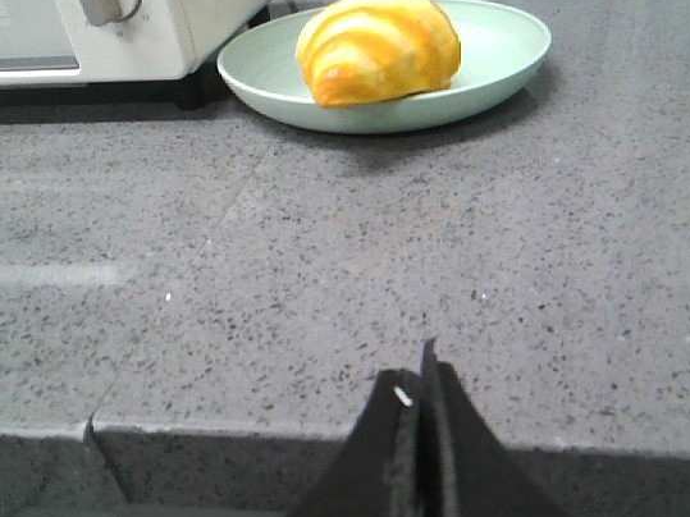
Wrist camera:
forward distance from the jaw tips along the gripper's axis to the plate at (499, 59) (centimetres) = 32
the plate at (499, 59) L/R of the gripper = right
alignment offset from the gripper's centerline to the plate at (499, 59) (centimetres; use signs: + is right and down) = (5, -4)
